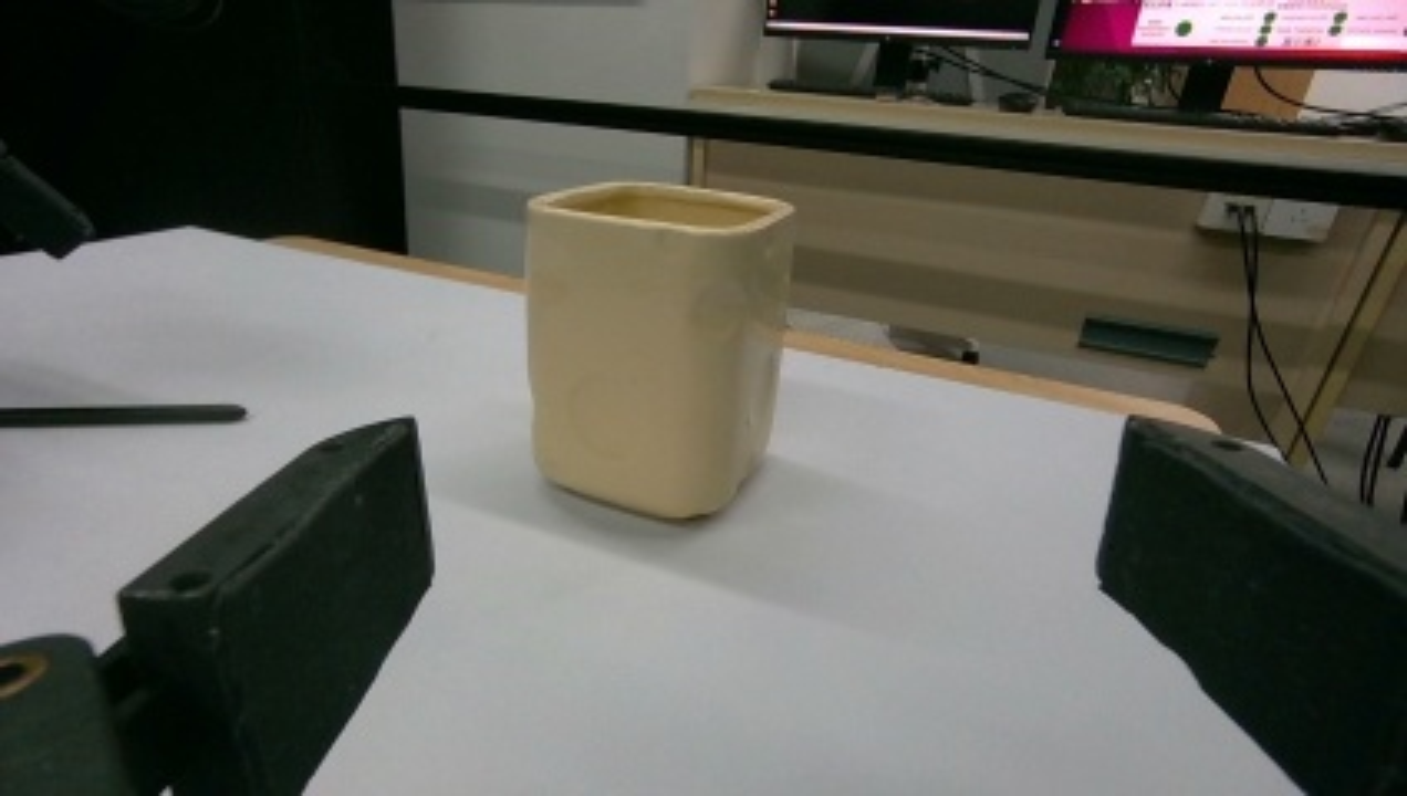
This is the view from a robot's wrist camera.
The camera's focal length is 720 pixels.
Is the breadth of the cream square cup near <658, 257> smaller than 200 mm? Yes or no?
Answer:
Yes
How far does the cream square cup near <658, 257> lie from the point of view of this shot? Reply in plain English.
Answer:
219 mm or so.
